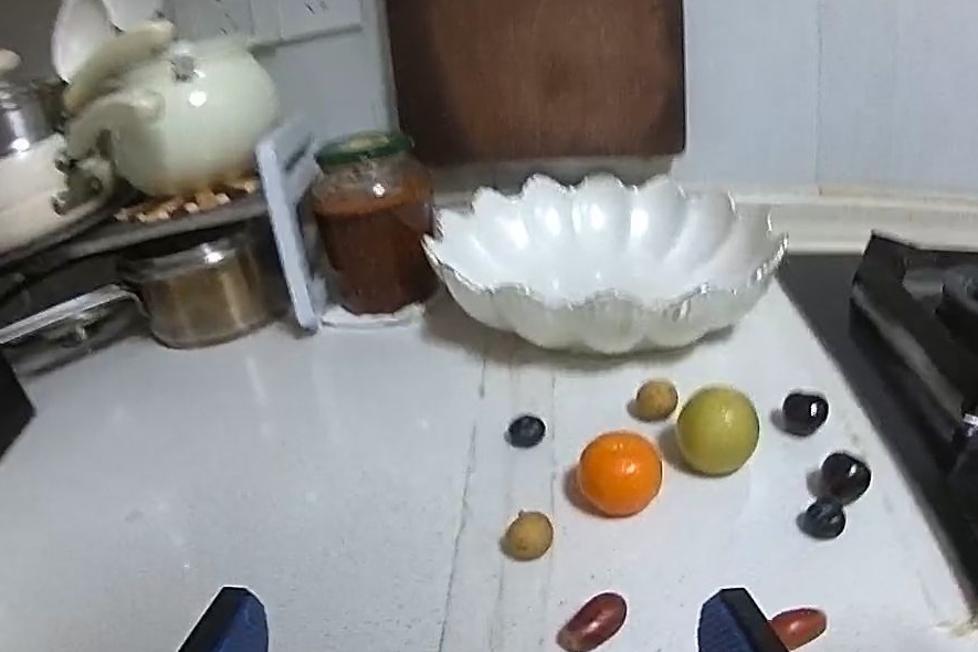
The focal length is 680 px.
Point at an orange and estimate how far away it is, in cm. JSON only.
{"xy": [621, 465], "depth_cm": 33.5}
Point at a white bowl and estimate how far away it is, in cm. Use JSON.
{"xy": [602, 265], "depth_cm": 60.2}
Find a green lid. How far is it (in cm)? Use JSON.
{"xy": [364, 146], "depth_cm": 50.9}
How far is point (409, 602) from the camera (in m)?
0.317
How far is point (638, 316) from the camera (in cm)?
41.4
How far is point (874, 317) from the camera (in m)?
0.475
